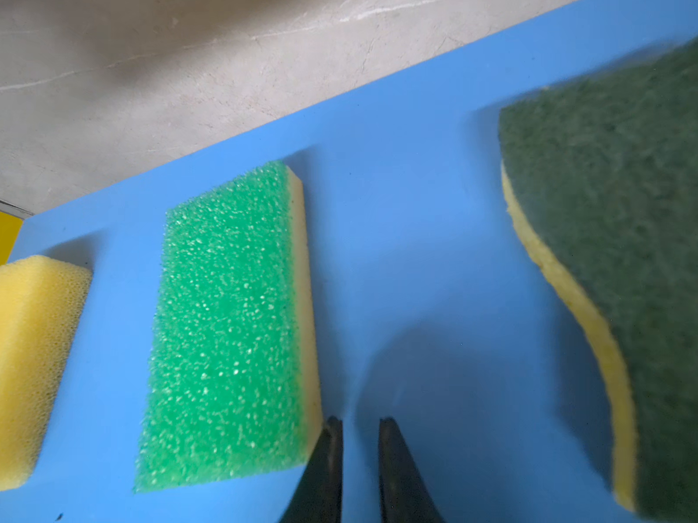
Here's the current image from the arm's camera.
What is the dark-green wavy sponge at pixel (688, 271)'s position relative to the fingertips, in the tool frame?
1. right by 7.7 centimetres, up by 5.5 centimetres and back by 0.3 centimetres
2. left by 7.7 centimetres, up by 5.5 centimetres and back by 0.3 centimetres
3. right by 7.7 centimetres, down by 5.5 centimetres and back by 0.3 centimetres
4. left by 7.7 centimetres, down by 5.5 centimetres and back by 0.3 centimetres
=> 1.
